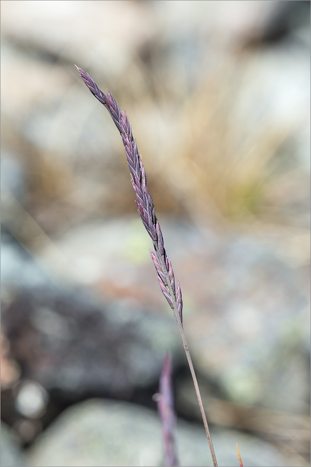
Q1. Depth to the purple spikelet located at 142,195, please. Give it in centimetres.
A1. 10.5 cm or so.

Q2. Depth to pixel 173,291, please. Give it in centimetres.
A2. 10.7 cm or so.

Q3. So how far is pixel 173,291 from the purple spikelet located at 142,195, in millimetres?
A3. Around 22 mm, point to point.

